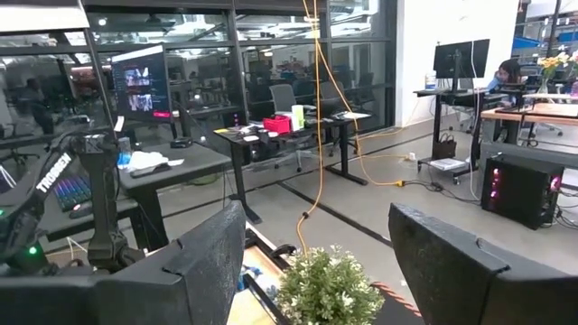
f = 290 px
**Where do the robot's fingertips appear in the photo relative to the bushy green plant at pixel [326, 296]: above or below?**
above

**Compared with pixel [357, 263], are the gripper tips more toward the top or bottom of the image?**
top

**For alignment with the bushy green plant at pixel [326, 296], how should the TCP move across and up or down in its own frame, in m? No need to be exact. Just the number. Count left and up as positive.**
-0.04, -0.30

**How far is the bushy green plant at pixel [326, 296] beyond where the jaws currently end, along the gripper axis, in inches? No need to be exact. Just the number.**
10

